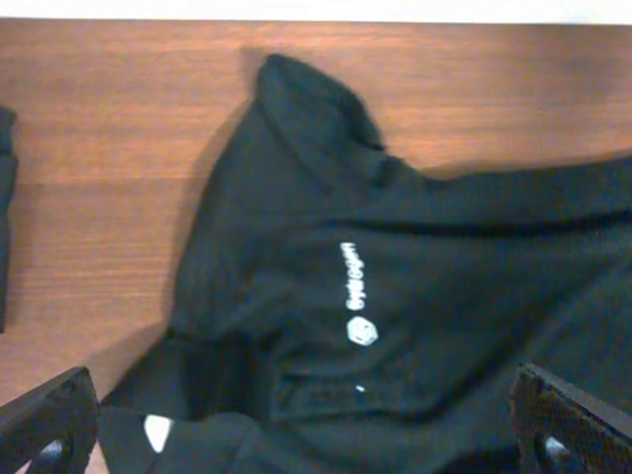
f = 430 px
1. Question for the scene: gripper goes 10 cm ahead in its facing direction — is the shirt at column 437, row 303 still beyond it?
yep
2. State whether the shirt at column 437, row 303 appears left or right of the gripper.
right
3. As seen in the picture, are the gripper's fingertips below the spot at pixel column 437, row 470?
nope
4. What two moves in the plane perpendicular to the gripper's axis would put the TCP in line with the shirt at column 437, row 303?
11.9 cm to the right, 15.1 cm down
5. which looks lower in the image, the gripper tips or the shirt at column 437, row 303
the gripper tips
